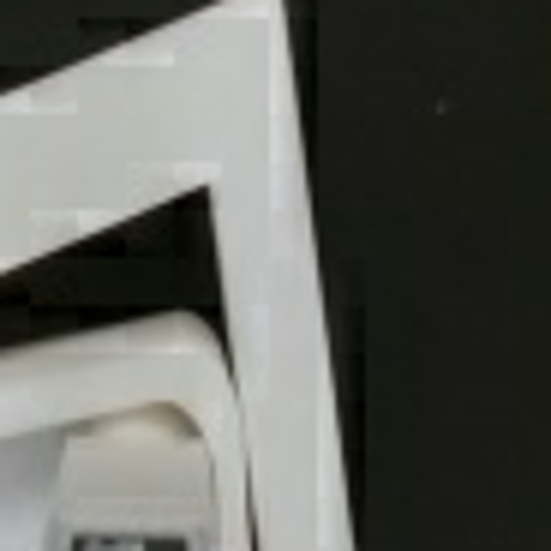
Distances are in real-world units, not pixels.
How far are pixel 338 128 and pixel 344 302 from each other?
0.02 m

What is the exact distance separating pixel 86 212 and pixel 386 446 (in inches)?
3.33

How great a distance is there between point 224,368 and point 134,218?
31 mm

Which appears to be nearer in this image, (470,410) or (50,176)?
(50,176)

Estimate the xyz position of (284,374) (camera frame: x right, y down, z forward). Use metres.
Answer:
(0.002, 0.012, 0.207)

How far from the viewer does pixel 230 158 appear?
20.4 centimetres

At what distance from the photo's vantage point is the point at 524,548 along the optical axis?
246 millimetres

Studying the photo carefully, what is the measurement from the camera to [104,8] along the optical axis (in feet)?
0.74

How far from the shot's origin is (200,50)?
203mm

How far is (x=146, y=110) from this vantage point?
20.2cm

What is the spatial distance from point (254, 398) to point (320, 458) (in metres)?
0.02

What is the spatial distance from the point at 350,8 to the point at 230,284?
5.4 cm

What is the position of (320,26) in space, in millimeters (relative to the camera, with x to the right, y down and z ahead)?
(11, -34, 232)

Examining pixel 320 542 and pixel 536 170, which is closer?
pixel 320 542

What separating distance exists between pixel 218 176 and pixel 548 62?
0.290 ft

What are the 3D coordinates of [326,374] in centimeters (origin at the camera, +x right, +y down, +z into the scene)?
(1.1, 1.2, 20.8)

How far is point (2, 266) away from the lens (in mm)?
200

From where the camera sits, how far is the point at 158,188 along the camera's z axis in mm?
203

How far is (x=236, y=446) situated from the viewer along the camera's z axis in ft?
0.68

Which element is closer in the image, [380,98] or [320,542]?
[320,542]

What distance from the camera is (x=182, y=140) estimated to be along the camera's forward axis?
0.667 ft
